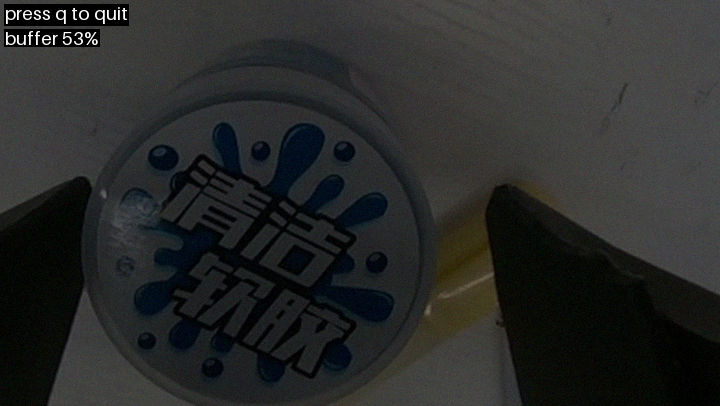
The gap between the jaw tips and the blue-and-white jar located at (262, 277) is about 23 mm.
